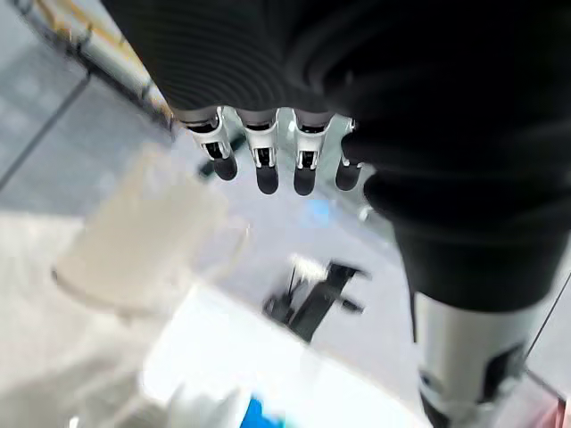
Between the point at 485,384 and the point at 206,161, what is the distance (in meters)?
0.59

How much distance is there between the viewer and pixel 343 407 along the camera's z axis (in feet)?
1.62

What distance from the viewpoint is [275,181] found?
17.7 centimetres

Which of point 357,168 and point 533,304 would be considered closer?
point 533,304

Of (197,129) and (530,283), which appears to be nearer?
(530,283)

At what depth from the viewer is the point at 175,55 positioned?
6.6 centimetres

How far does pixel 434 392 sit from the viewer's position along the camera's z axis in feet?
0.32

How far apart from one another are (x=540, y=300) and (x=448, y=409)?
56 mm

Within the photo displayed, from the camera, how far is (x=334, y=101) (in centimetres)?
6.3

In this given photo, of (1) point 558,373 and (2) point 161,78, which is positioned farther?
(1) point 558,373

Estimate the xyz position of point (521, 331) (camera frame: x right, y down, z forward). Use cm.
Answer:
(5.9, 2.5, 7.1)

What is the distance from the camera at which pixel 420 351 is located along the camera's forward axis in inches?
3.67

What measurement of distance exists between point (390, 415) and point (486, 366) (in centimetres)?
54.0

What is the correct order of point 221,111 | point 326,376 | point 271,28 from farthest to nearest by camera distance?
point 326,376, point 221,111, point 271,28

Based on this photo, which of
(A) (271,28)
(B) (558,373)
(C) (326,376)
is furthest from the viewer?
(B) (558,373)

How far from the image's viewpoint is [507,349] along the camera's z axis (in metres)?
0.07

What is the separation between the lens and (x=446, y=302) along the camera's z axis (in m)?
0.07

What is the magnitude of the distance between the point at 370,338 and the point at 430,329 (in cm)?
63.2

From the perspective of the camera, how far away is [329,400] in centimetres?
49.2

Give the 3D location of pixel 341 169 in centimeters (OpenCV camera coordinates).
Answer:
(2.7, -3.2, 14.5)

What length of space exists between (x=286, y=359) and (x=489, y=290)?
18.77 inches

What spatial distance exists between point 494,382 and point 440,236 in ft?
0.18

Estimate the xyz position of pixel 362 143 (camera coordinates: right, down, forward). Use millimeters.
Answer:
(16, -20, 63)
